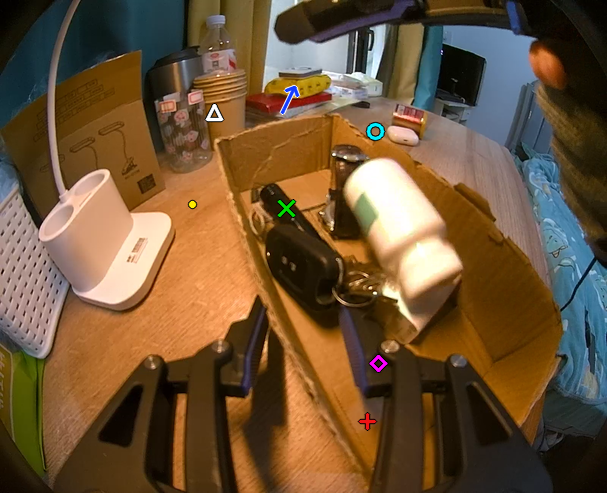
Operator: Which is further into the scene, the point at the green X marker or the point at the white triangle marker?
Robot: point at the white triangle marker
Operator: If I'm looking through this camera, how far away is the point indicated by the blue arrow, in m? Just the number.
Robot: 0.377
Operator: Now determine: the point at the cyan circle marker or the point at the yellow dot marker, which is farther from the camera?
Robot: point at the cyan circle marker
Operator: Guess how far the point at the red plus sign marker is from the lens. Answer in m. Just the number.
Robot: 0.094
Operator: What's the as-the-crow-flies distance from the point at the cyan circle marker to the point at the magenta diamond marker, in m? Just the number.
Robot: 0.404
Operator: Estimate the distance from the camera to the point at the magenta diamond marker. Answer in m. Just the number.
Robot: 0.072
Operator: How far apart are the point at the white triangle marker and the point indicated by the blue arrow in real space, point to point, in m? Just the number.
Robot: 0.203
